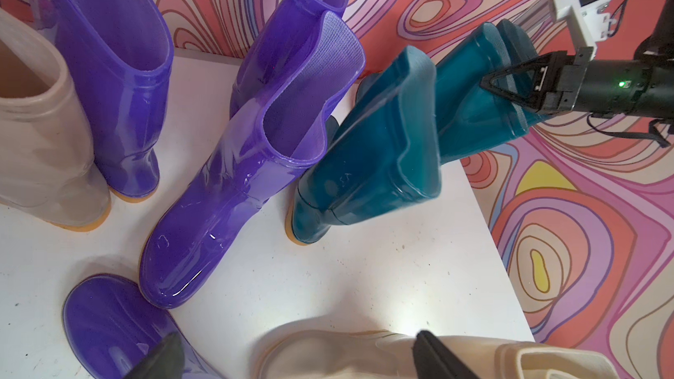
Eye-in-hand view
Does reaching the translucent purple rubber boot seen at <114, 325> mean moving the hand left or right? left
What is the remaining forward travel for the fingers to reach the translucent purple rubber boot seen at <114, 325>, in metres? A rough figure will do. about 0.13 metres
